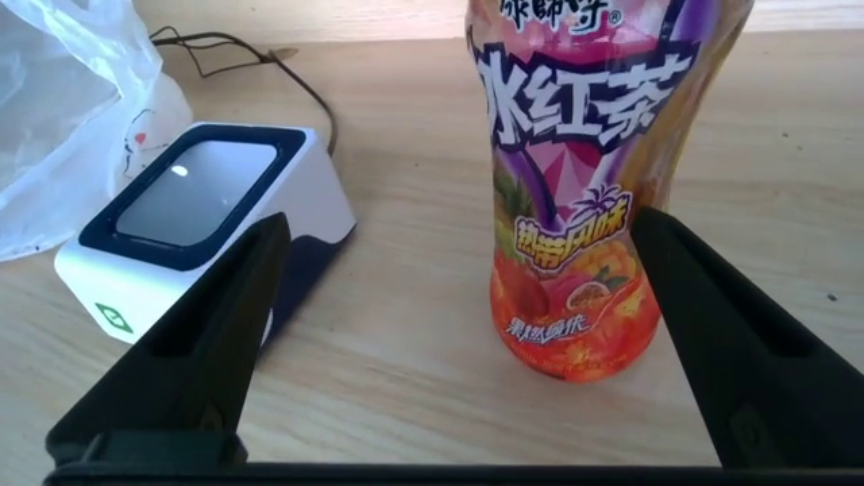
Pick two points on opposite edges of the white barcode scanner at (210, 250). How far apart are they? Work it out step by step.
Actual size ≈ 13.3 cm
Edges: (119, 338), (322, 145)
Size in pixels = sqrt((322 - 119)^2 + (338 - 145)^2) = 280 px
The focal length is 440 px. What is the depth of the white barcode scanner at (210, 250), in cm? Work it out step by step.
Distance = focal length * actual size / size in pixels = 440 * 13.3 / 280 = 20.9 cm
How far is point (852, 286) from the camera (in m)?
0.177
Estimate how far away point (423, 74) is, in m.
0.379
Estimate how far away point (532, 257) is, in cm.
12.6
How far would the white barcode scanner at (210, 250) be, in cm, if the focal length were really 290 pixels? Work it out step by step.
Distance = focal length * actual size / size in pixels = 290 * 13.3 / 280 = 13.8 cm
